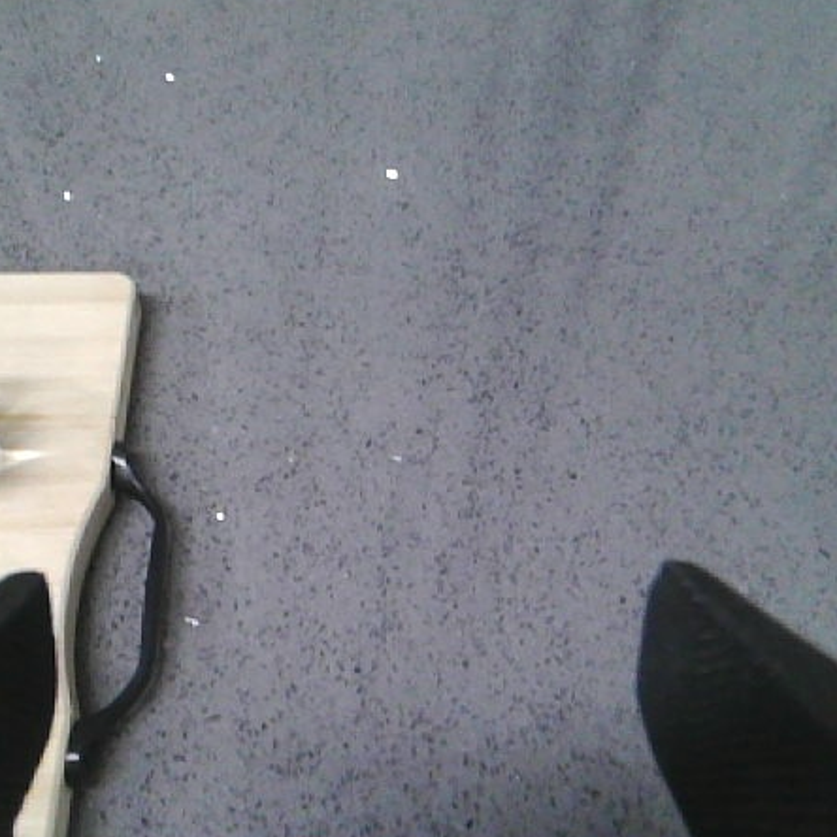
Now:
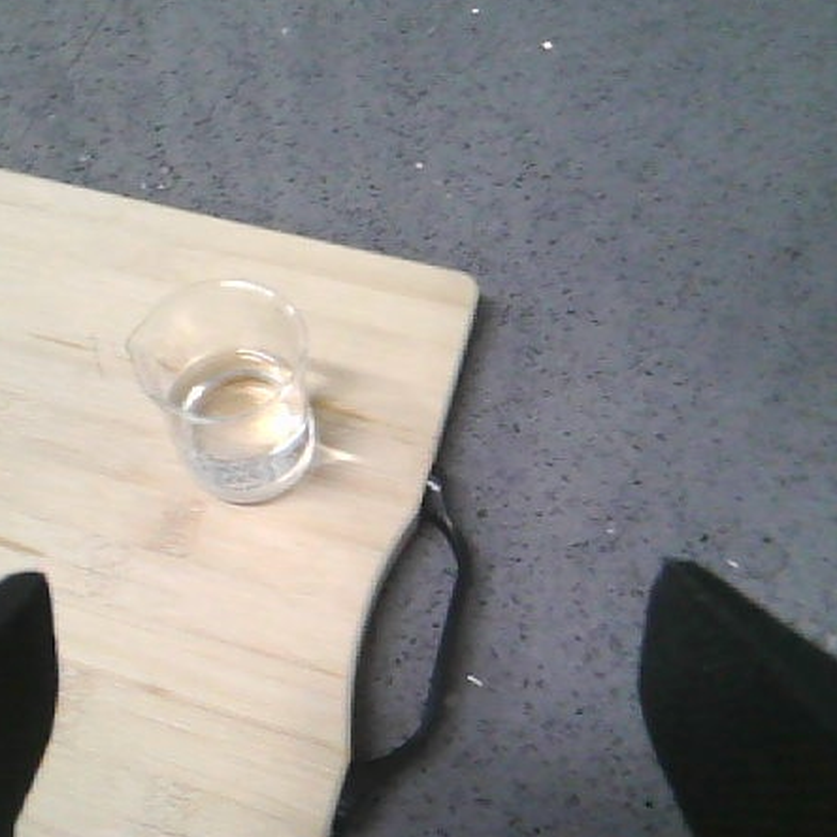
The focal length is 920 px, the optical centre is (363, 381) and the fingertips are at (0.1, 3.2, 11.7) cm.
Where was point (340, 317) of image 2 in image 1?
[2, 336]
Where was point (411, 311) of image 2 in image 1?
[73, 316]
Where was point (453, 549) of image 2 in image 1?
[150, 512]
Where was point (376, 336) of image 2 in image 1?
[41, 344]
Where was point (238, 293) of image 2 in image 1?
out of view
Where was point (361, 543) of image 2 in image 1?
[53, 526]
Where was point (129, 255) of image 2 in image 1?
out of view
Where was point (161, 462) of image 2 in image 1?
out of view
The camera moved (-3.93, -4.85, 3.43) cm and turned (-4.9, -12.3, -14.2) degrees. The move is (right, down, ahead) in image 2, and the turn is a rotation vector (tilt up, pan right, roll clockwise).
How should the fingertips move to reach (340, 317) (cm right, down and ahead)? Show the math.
Same point in image 1: (2, 336)
Lens distortion: small
With the camera's turn undone = (2, 336) rotated by (4.9, 12.3, 14.2) degrees = (241, 202)
Parallax in y = 202 - 317 = -115 px
Pixels from centre = 202 - 381 = -179 px
Depth = (focal length · move down - pixels from centre · move ahead) / parallax = (920 · (-4.85) - (-179) · 3.43) / (-115) = (-4462 - (-613.97)) / (-115) = -3848.03 / (-115) = 33.5 cm
Right of the camera = (x - centre x) · depth / focal length = (340 - 363) · 33.5 / 920 = -0.8 cm
Down from the camera = (y - centre y) · depth / focal length = (317 - 381) · 33.5 / 920 = -2.3 cm
From the fingertips = (right, down, depth) - fingertips = (-0.8, -2.3, 33.5) - (0.1, 3.2, 11.7) = (-0.9, -5.5, 21.8) cm
Would the fingertips close on that exact spot? no
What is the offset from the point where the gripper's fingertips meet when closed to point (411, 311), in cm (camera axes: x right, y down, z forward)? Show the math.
Same point in image 1: (73, 316)
Lens distortion: small
With the camera's turn undone = (73, 316) rotated by (4.9, 12.3, 14.2) degrees = (309, 197)
Parallax in y = 197 - 311 = -114 px
Pixels from centre = 197 - 381 = -184 px
Depth = (focal length · move down - pixels from centre · move ahead) / parallax = (920 · (-4.85) - (-184) · 3.43) / (-114) = (-4462 - (-631.12)) / (-114) = -3830.88 / (-114) = 33.6 cm
Right of the camera = (x - centre x) · depth / focal length = (411 - 363) · 33.6 / 920 = 1.8 cm
Down from the camera = (y - centre y) · depth / focal length = (311 - 381) · 33.6 / 920 = -2.6 cm
From the fingertips = (right, down, depth) - fingertips = (1.8, -2.6, 33.6) - (0.1, 3.2, 11.7) = (1.7, -5.8, 21.9) cm
Would the fingertips close on that exact spot? no
